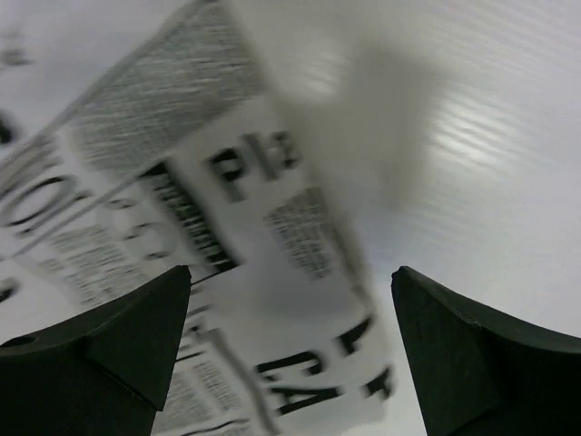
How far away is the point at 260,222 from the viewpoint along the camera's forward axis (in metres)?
0.171

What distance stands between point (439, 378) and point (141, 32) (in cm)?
16.7

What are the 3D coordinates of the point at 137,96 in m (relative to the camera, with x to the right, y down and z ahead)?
(-0.068, -0.054, 0.151)

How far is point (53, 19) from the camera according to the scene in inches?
5.67

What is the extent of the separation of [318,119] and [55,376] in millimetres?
127

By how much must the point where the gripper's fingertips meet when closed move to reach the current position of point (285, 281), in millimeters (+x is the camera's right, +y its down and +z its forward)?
(-3, 9, 36)

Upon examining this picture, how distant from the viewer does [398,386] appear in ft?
0.700

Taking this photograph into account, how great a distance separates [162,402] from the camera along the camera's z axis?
0.117m

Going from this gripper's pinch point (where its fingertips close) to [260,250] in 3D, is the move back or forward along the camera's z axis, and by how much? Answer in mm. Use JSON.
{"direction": "forward", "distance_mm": 28}

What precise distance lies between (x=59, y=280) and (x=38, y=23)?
12.2 centimetres

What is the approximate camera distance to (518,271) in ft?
0.564

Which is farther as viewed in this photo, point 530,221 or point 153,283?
point 530,221

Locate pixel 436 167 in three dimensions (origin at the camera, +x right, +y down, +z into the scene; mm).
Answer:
(61, -24, 156)

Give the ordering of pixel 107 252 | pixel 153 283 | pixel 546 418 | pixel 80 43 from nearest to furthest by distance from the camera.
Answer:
pixel 546 418 < pixel 153 283 < pixel 80 43 < pixel 107 252

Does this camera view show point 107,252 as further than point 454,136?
Yes

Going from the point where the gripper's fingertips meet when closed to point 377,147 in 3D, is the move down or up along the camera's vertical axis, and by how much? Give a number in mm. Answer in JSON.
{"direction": "up", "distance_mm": 54}

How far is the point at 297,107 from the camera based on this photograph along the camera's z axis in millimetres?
153

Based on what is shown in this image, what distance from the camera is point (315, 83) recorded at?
14.8 centimetres

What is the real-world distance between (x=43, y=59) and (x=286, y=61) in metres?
0.103

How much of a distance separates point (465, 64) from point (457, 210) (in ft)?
0.204

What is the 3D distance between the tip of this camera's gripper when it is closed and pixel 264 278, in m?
0.039

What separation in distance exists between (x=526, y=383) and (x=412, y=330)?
2.40 inches

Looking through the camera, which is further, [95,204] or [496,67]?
[95,204]

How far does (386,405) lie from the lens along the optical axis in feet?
0.724

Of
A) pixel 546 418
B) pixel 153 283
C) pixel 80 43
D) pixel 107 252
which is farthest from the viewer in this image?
pixel 107 252

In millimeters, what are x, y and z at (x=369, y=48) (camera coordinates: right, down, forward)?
(29, -68, 140)

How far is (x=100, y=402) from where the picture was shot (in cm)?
8.0
